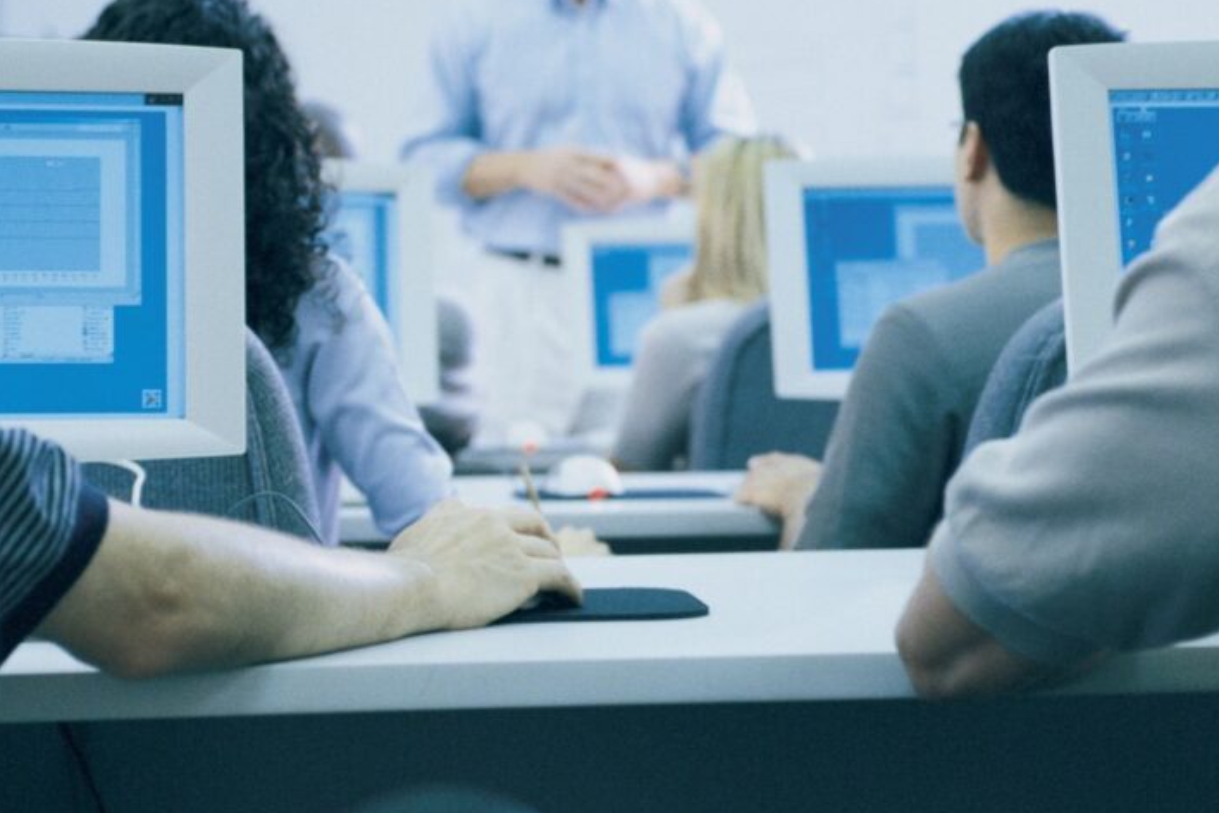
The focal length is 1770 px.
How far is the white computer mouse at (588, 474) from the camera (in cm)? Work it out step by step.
Edges: (543, 489), (623, 487)
Actual size ≈ 11.8 cm
Apparent size = √((623 − 543)² + (489 − 487)²) = 80 px
Depth = focal length × actual size ÷ apparent size = 1770 × 11.8 ÷ 80 = 261.1 cm
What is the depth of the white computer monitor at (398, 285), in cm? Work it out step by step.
Edges: (398, 162), (415, 402)
Actual size ≈ 37.5 cm
Apparent size = √((415 − 398)² + (402 − 162)²) = 241 px
Depth = focal length × actual size ÷ apparent size = 1770 × 37.5 ÷ 241 = 275.4 cm
